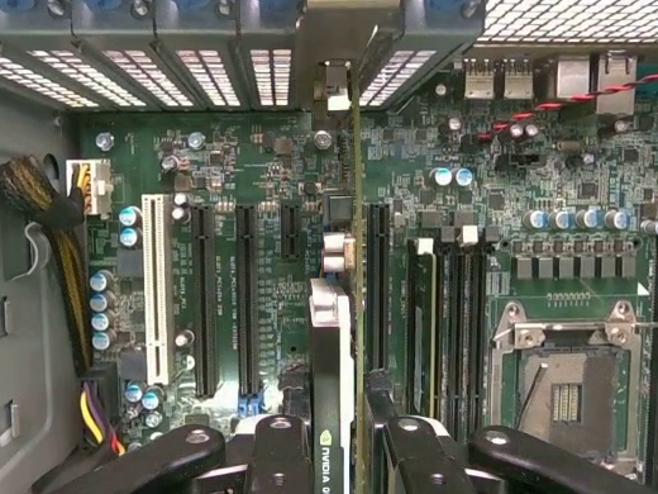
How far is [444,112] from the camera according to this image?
23.3 cm

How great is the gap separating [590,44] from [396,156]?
3.51 inches

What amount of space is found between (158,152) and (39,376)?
0.11 meters

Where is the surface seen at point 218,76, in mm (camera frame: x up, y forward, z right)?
(56, 162, -37)

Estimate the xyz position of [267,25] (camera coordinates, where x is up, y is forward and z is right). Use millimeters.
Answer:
(54, 120, -15)

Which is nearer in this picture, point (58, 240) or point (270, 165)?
point (58, 240)

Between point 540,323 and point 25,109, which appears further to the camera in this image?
point 540,323

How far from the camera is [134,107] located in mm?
212

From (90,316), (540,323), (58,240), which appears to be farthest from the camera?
(540,323)

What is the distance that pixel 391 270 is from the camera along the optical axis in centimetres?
23.9

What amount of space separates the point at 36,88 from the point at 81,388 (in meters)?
0.12

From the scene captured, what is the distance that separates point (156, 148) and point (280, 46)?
115mm

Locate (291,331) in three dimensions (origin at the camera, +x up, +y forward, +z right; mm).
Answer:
(-40, 238, -18)

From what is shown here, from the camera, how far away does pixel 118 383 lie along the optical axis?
0.23 metres

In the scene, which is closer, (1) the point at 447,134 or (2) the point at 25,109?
(2) the point at 25,109

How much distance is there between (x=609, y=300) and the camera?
0.25 meters

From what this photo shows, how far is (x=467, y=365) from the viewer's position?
0.804ft

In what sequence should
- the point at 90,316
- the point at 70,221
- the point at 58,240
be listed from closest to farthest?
the point at 70,221 → the point at 58,240 → the point at 90,316

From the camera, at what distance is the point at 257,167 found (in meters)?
0.23

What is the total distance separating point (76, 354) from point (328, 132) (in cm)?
15.4

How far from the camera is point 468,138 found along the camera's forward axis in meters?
0.23

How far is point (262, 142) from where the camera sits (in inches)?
8.99

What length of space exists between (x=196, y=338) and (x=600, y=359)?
197 mm
